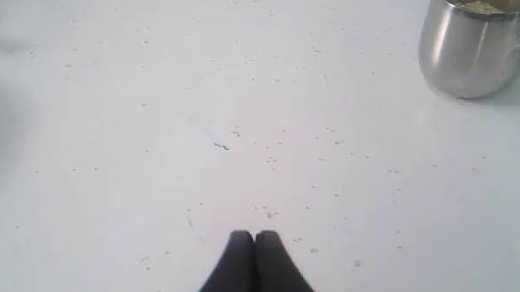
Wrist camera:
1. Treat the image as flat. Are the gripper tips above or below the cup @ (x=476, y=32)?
below
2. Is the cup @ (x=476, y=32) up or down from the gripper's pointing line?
up
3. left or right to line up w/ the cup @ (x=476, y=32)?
right
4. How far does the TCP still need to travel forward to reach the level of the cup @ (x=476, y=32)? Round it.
about 19 cm
